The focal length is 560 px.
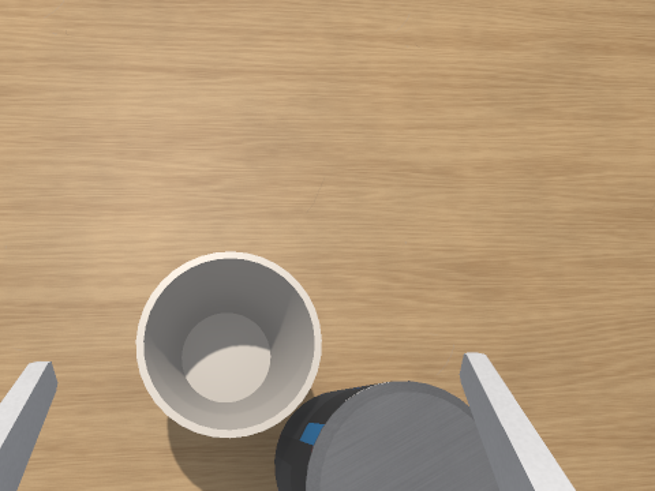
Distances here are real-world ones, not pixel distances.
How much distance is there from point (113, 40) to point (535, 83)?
0.281 meters

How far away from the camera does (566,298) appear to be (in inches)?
13.77

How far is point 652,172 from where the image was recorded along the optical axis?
1.277ft

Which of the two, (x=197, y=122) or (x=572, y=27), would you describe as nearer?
(x=197, y=122)

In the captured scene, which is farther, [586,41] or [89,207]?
[586,41]

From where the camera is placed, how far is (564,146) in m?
0.382

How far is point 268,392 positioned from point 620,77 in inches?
13.04

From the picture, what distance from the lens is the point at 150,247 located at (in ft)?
1.009

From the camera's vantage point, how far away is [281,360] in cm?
27.8

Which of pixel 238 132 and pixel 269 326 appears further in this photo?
pixel 238 132

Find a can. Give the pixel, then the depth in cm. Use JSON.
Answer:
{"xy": [382, 442], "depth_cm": 19.5}

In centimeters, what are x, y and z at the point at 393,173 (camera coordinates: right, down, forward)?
(4.1, -4.5, 35.1)

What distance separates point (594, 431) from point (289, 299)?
0.203 m

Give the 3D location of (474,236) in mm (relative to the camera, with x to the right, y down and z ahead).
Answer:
(89, -5, 349)

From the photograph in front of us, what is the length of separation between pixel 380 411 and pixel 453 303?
5.87 inches

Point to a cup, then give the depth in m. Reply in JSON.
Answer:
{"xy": [228, 344], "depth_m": 0.297}

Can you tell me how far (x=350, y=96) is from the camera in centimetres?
36.1

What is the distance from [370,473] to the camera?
0.191 m

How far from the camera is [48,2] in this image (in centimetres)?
33.9
